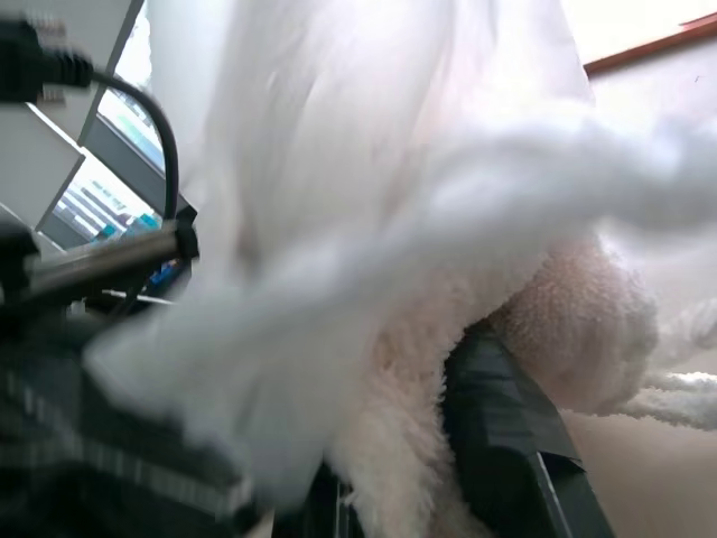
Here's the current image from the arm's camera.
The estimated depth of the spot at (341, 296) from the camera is 0.069m.
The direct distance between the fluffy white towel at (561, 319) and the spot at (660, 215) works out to 0.030m.
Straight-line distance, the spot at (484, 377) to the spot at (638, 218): 0.053m.
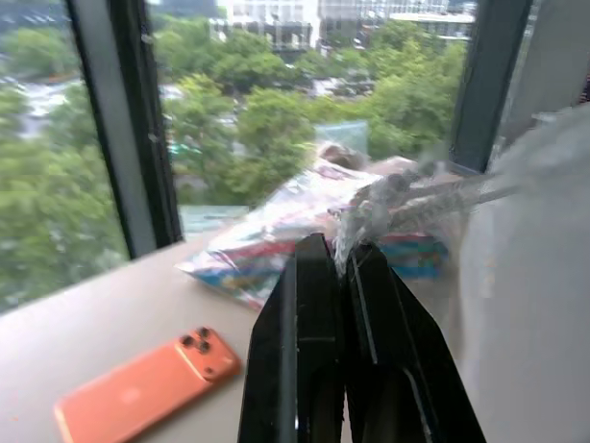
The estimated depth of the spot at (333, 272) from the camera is 0.077m.
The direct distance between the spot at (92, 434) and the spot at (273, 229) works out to 0.263m.
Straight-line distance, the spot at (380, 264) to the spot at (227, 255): 0.372m.
